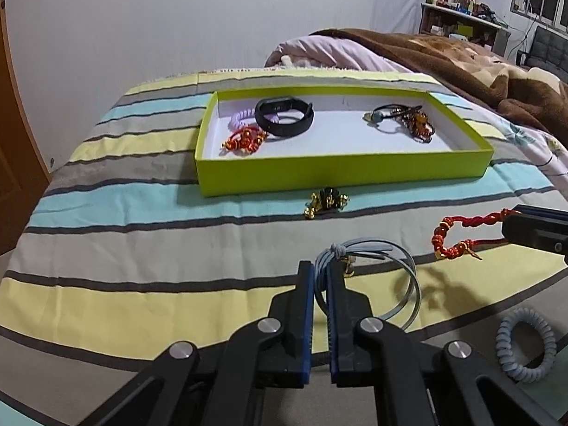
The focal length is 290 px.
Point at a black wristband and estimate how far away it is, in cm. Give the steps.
Location: (267, 106)
Edges: (254, 117), (313, 117)
Span in pixels = 313 - 254 = 59 px
True span ≈ 6.0 cm
Depth = focal length × true span / span in pixels = 290 × 6.0 / 59 = 29.5 cm
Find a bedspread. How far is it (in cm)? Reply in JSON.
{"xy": [125, 264], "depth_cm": 15.8}
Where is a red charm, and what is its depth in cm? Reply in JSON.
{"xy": [462, 247], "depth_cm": 15.5}
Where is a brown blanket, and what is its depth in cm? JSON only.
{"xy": [525, 100], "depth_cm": 58.4}
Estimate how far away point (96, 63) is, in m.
0.822
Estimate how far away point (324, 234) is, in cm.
19.7
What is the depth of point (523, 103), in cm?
57.4
